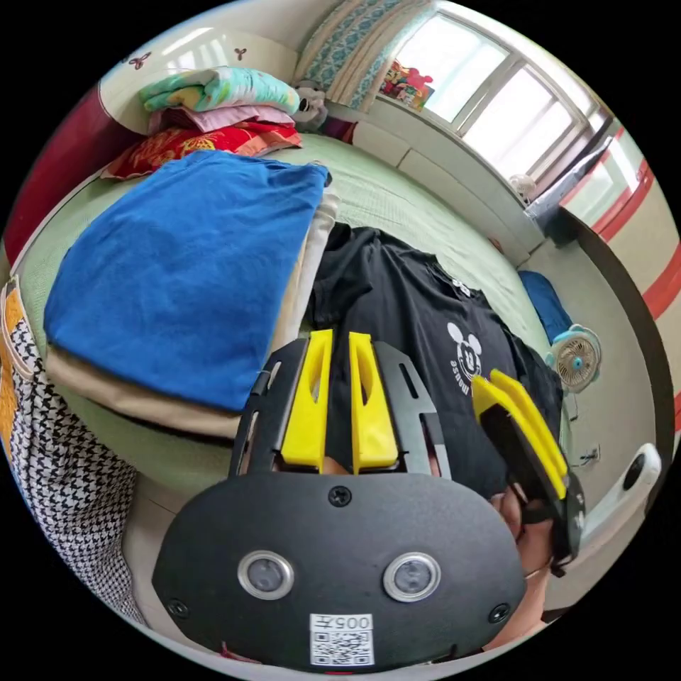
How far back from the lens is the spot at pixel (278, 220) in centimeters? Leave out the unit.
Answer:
19.4
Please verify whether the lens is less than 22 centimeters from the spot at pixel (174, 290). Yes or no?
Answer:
yes
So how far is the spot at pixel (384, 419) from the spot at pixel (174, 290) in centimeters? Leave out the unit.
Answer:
19.4
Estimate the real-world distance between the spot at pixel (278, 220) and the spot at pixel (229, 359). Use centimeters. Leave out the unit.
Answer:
16.1
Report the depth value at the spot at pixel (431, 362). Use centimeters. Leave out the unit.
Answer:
33.3
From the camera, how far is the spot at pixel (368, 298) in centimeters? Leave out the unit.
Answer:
32.0
